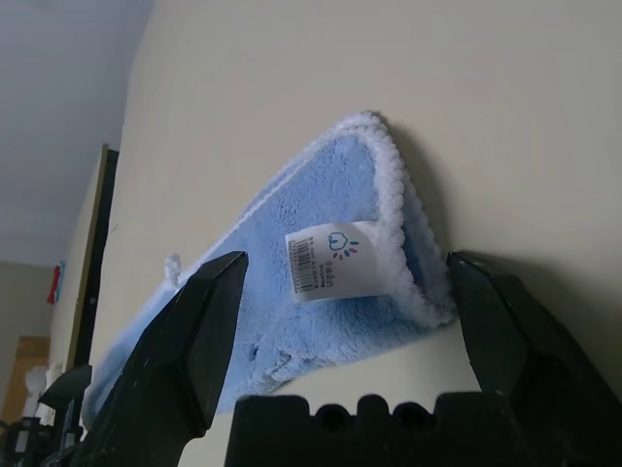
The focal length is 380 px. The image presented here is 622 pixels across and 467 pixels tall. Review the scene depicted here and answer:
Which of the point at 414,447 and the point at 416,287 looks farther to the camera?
the point at 416,287

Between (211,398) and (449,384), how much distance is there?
0.065m

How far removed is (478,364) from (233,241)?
0.426ft

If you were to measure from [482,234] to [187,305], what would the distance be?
0.081 metres

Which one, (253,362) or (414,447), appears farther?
(253,362)

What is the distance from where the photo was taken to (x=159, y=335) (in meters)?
0.084

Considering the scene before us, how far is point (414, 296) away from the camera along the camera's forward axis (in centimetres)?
9.9

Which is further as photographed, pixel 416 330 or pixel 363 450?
pixel 416 330

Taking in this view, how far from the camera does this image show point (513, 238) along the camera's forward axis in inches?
3.96

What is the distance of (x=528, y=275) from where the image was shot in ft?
0.317

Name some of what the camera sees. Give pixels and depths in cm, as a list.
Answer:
- white printed label (334,261): 10.7 cm

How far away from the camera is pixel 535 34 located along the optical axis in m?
0.104

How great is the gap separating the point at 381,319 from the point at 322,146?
0.073 metres

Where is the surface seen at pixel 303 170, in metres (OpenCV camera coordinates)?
(-0.002, -0.024, 0.157)

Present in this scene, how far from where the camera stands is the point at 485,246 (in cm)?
10.7

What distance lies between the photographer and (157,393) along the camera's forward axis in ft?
0.244

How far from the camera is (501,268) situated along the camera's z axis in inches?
3.91

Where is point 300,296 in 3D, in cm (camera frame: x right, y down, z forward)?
(-0.2, 1.9, 11.2)
